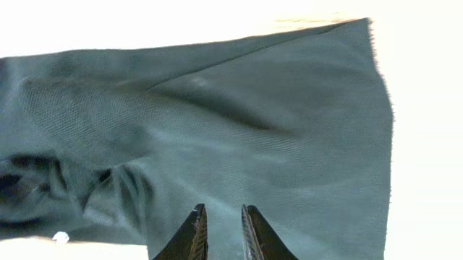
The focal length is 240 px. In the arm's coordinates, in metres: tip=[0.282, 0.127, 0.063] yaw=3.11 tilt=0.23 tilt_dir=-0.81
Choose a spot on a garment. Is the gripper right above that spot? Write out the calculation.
Garment: at (230, 123)
Spot straight below the gripper: (246, 153)
Gap right in the image ≈ -0.012 m
Gap up in the image ≈ 0.021 m
Image right, in the arm's axes = (cos(yaw), sin(yaw)) = (cos(3.11), sin(3.11)) = (-1.000, 0.032)
Image up, in the arm's axes = (-sin(yaw), cos(yaw)) = (-0.032, -1.000)
Move = gap right · image right + gap up · image up = -0.012 · (-1.000, 0.032) + 0.021 · (-0.032, -1.000) = (0.011, -0.021) m
Target = tip + move = (0.282, 0.127) + (0.011, -0.021) = (0.293, 0.106) m
Length of the move = √(0.011² + (-0.021)²) = 0.024 m
Lined up (within 0.02 m)? 0.024 ≥ 0.02, so no
